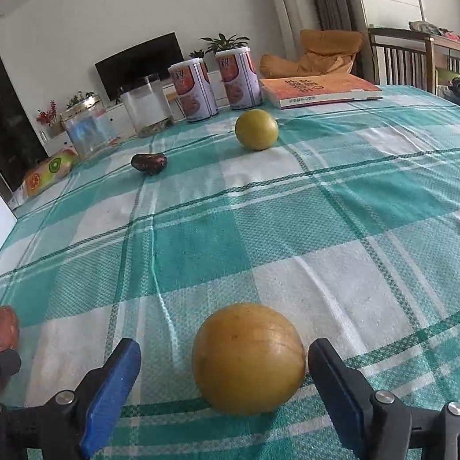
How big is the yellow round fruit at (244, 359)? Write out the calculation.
Real size ~ 4.6 cm
Edge pixels: (191, 359), (306, 359)
Apparent size = 306 - 191 = 115 px
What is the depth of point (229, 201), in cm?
23.0
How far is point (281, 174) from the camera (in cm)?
24.0
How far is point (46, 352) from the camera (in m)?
0.167
